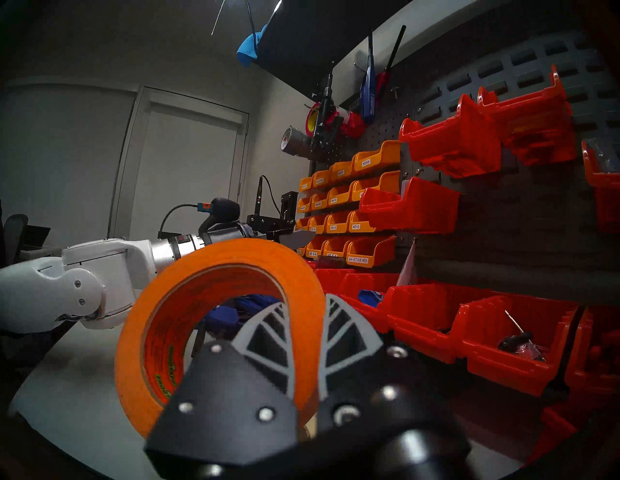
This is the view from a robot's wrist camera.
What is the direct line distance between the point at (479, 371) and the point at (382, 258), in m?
That's roughly 0.312 m.
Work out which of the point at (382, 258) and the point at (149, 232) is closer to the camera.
That's the point at (382, 258).
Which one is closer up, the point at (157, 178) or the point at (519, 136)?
the point at (519, 136)
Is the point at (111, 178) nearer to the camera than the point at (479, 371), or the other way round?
It's the point at (479, 371).
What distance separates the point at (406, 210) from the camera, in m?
0.341 m or so.
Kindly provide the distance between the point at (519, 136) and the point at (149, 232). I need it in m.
approx 2.392 m
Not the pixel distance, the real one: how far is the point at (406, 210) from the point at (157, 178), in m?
Straight line: 2.283 m.
